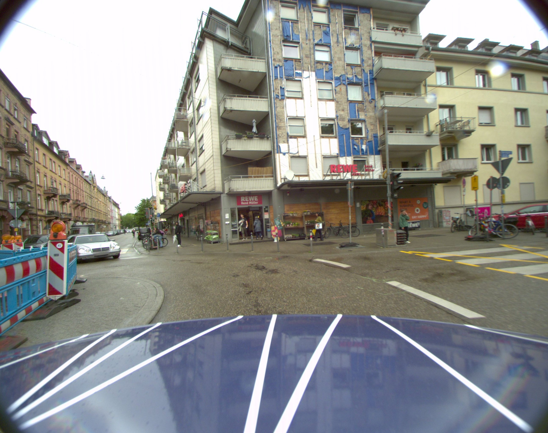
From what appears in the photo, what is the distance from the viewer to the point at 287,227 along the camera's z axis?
12.6m

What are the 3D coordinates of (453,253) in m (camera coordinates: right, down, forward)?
(6.81, 1.32, 7.36)

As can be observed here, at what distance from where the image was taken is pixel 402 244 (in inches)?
324

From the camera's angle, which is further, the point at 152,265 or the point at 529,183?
the point at 529,183

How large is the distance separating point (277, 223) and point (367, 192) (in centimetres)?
719

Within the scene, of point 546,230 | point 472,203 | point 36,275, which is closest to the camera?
point 36,275

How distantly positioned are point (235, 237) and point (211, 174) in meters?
4.78

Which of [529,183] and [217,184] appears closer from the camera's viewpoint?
[217,184]

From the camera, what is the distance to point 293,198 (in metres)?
13.2

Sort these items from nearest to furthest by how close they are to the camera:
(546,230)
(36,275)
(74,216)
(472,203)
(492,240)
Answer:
1. (36,275)
2. (492,240)
3. (546,230)
4. (472,203)
5. (74,216)

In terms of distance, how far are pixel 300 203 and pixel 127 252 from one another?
1378cm

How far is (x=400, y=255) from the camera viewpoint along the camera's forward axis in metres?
7.51

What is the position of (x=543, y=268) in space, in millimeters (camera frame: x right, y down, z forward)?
(7129, 1321, 5120)

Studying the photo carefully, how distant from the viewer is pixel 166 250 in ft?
45.7

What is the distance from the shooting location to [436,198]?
15.3m

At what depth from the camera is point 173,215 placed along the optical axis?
29842 mm

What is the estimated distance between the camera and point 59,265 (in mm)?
3681

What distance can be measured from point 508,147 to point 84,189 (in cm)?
7610

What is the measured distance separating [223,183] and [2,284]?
11286mm

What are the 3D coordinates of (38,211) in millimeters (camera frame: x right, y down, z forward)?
(-32936, -1014, 26832)

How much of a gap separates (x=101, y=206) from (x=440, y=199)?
3735 inches

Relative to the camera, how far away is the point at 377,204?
14335 mm

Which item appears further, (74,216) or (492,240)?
(74,216)
